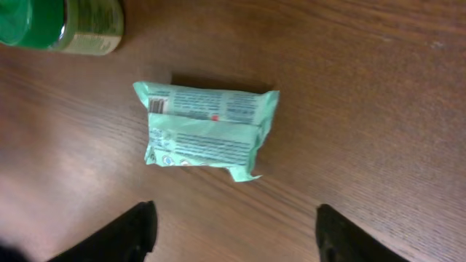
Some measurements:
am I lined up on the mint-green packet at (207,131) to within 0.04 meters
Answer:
yes
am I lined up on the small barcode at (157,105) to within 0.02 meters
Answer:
no
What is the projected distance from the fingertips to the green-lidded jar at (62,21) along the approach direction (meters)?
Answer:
0.119 meters
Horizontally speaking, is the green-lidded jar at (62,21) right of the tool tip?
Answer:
no
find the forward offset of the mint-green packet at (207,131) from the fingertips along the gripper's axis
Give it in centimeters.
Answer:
8.7 centimeters
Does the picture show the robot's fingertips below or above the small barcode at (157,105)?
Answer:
below
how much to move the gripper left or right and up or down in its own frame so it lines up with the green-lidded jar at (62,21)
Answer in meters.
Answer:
left: 0.125 meters, then up: 0.072 meters
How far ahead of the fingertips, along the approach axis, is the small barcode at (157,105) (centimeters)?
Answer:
10.7 centimeters
